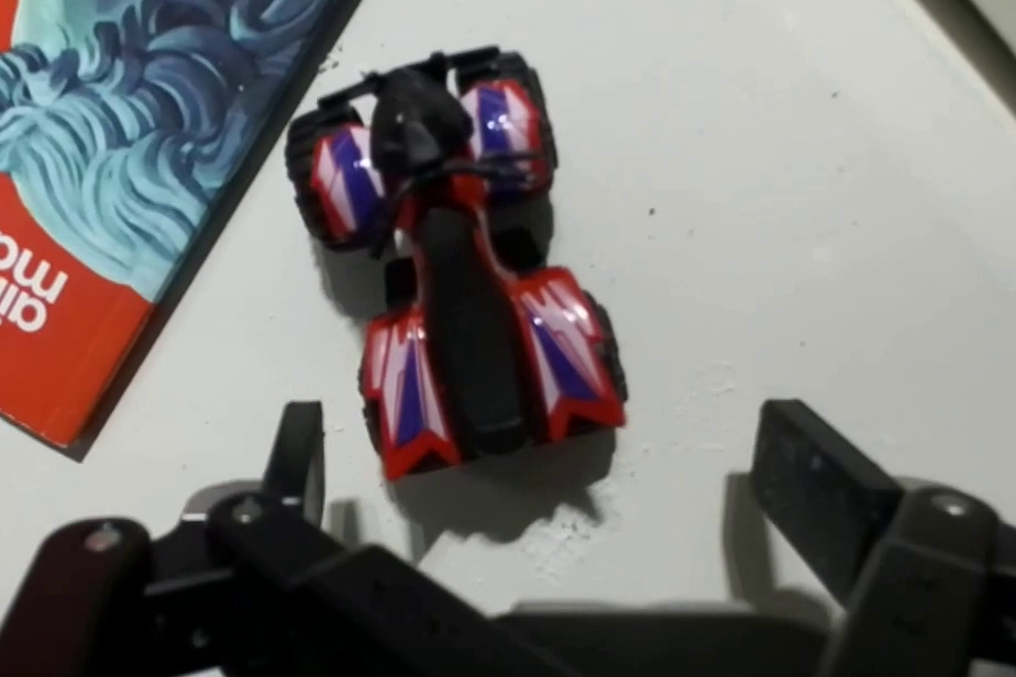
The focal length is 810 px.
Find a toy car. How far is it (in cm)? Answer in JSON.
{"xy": [492, 378], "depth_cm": 14.7}
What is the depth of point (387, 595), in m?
0.09
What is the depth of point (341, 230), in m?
0.15
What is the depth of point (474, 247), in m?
0.15
